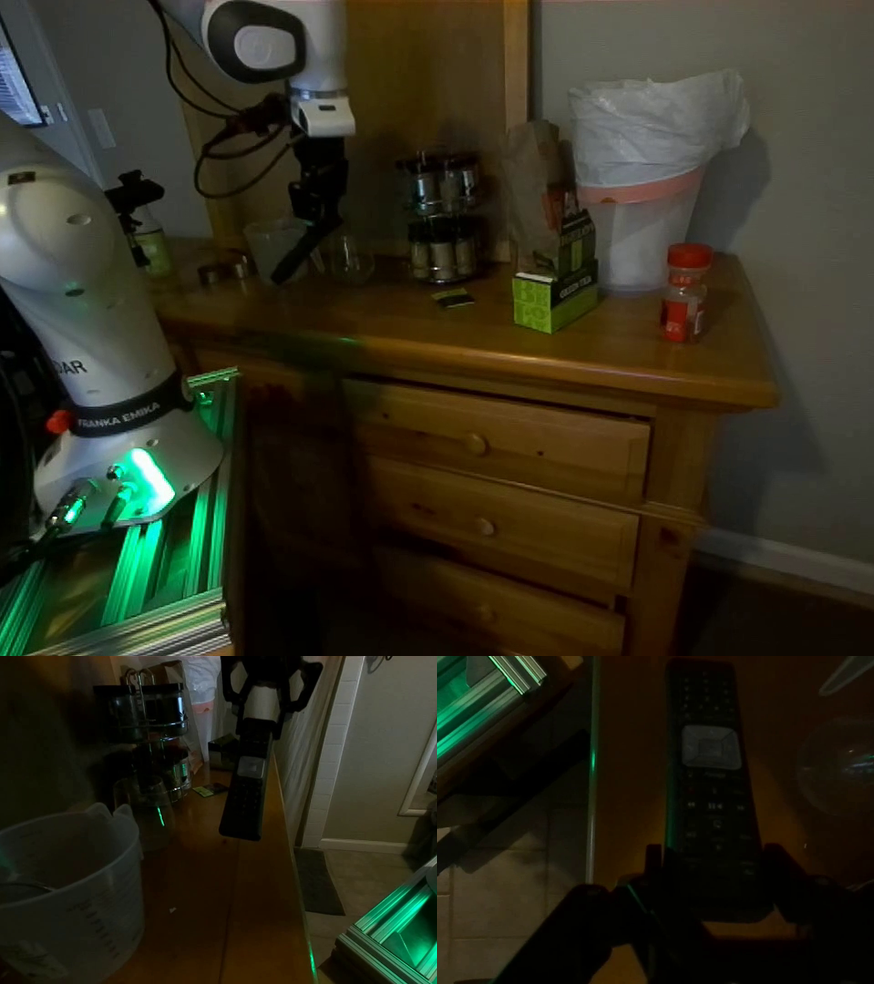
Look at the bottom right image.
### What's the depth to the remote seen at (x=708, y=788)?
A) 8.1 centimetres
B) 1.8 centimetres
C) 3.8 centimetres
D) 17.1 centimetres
D

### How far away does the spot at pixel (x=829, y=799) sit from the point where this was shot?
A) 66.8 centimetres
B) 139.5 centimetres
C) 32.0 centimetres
C

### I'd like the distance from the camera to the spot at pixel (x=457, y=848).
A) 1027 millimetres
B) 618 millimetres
A

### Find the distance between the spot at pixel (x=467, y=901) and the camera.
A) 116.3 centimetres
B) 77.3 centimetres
A

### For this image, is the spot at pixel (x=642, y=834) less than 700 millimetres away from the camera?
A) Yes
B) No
A

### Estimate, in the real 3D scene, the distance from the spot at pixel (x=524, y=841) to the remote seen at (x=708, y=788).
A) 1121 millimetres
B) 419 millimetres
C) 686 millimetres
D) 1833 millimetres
A

